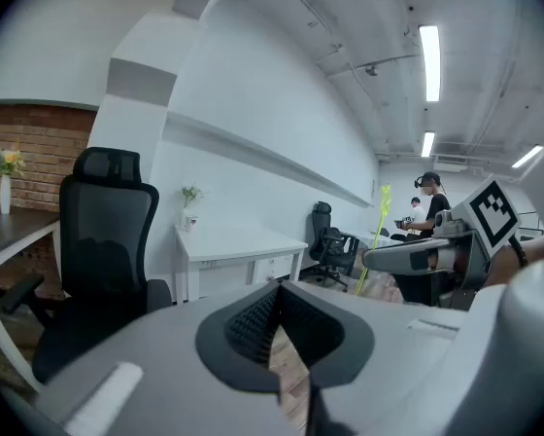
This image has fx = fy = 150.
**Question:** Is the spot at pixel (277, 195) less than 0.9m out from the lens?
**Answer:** no

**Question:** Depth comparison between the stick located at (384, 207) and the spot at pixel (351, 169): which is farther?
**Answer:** the spot at pixel (351, 169)

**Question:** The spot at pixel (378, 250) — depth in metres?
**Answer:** about 0.15m

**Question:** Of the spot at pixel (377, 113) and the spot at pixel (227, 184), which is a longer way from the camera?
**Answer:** the spot at pixel (377, 113)

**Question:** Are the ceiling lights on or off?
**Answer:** The ceiling lights are on.

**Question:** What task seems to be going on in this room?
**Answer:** testing or operating robotic equipment

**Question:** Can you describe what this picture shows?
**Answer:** A wide-angle view of a bright white-walled office with black mesh chairs, a white desk with flowers, a gripper in the foreground, and people standing in the background near a device bearing a black-and-white square marker.

